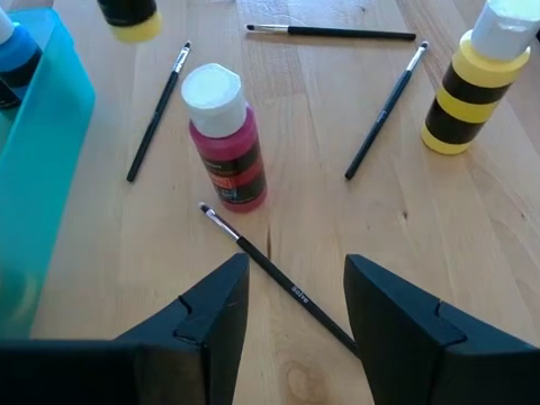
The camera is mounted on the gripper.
Question: The blue paint bottle near x=7, y=50 or the pink bottle near x=222, y=127: which is closer to the fingertips of the gripper? Format: JSON
Answer: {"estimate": "pink bottle"}

Question: so is the yellow bottle near x=489, y=60 more than 0.1 metres from the fingertips in a straight line or what? Format: JSON
Answer: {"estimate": true}

